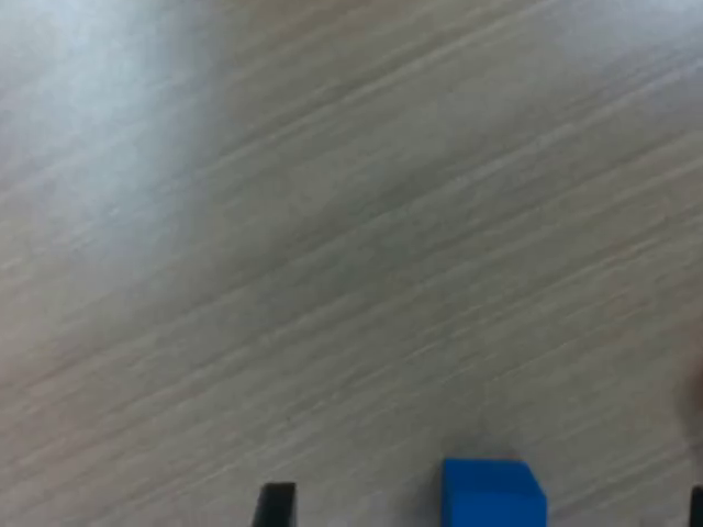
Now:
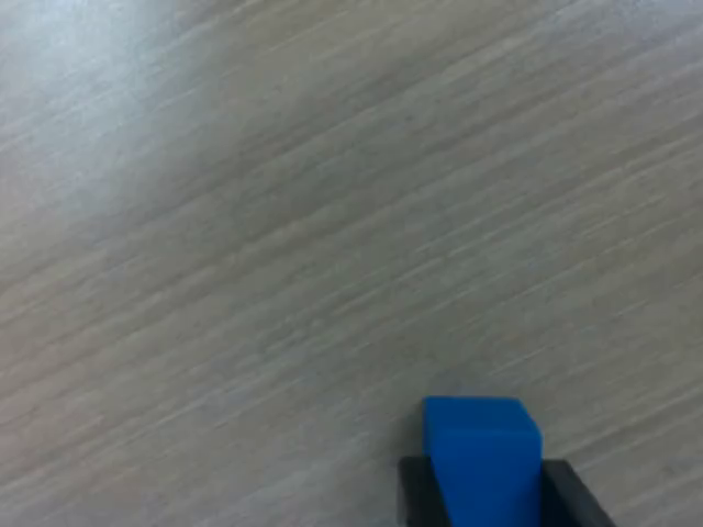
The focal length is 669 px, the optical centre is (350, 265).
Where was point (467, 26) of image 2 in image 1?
[464, 147]
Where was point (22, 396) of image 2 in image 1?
[81, 459]
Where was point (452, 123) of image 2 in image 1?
[452, 226]
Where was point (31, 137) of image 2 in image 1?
[96, 238]
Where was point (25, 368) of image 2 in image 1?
[85, 434]
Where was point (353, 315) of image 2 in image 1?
[368, 388]
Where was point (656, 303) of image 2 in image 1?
[628, 379]
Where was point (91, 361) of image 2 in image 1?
[142, 428]
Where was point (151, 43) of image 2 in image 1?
[199, 160]
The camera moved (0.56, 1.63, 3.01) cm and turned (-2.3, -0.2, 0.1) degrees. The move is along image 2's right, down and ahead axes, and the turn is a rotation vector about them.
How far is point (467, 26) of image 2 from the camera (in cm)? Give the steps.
Match in image 1: (464, 147)
Lens distortion: small
Without the rotation = (464, 147) rotated by (2.3, 0.2, -0.1) degrees = (467, 119)
Disparity in y = 119 - 26 = 93 px
Pixels from centre = 119 - 265 = -146 px
Depth = (focal length × move down - pixels from centre × move ahead) / disparity = (669 × 1.63 - (-146) × 3.01) / 93 = (1090.47 - (-439.46)) / 93 = 1529.93 / 93 = 16.5 cm
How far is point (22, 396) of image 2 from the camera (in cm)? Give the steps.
Match in image 1: (81, 459)
Lens distortion: small
Without the rotation = (81, 459) rotated by (2.3, 0.2, -0.1) degrees = (87, 430)
Disparity in x = 87 - 22 = 65 px
Pixels from centre = 87 - 350 = -263 px
Depth = (focal length × move right - pixels from centre × move ahead) / disparity = (669 × 0.56 - (-263) × 3.01) / 65 = (374.64 - (-791.63)) / 65 = 1166.27 / 65 = 17.9 cm
